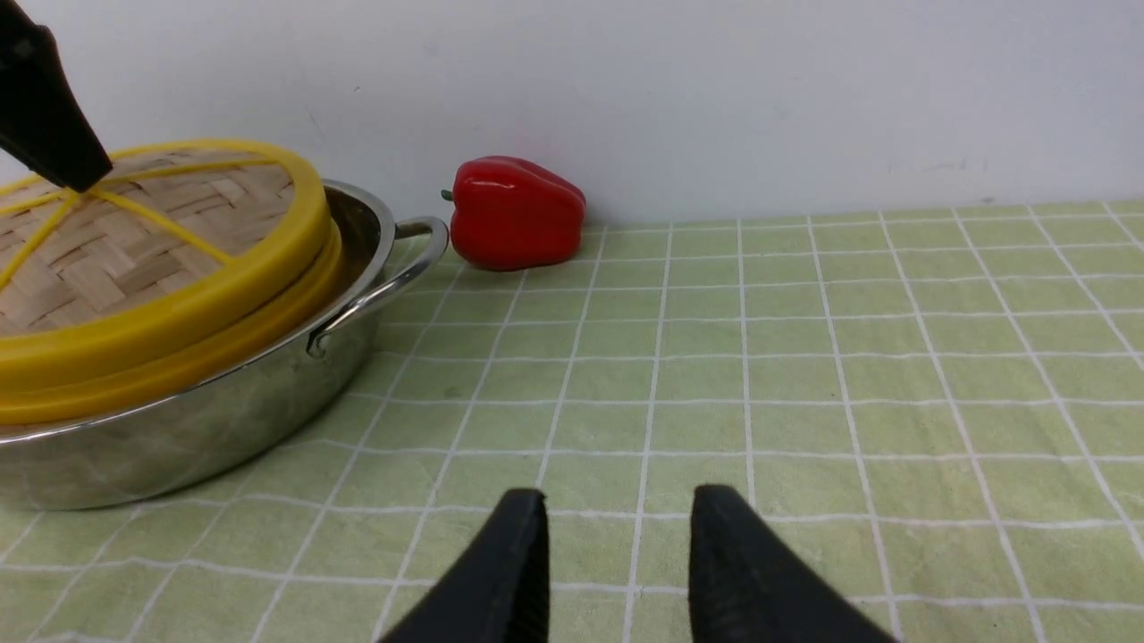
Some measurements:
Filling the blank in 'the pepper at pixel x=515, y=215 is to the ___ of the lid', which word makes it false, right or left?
left
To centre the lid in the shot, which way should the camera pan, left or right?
left
